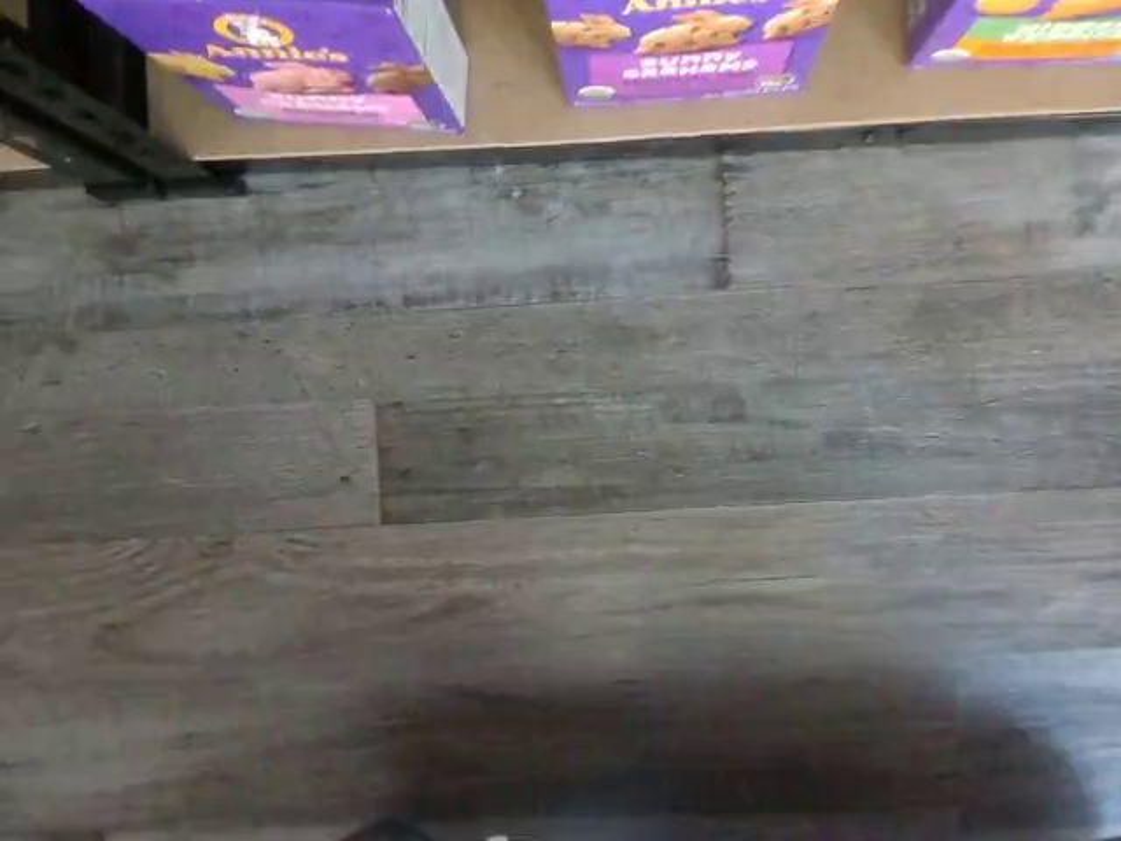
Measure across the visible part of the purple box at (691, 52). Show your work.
Actual size ≈ 13.7 cm
Opposite edges: (559, 52), (817, 52)
Size in pixels = 817 - 559 = 258 px
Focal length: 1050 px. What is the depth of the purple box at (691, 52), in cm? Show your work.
Distance from the camera = focal length * actual size / size in pixels = 1050 * 13.7 / 258 = 55.8 cm
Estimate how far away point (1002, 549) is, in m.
0.678
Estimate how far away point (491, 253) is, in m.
0.707
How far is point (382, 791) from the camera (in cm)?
70.4
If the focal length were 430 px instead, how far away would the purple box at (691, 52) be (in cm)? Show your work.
Distance from the camera = focal length * actual size / size in pixels = 430 * 13.7 / 258 = 22.8 cm
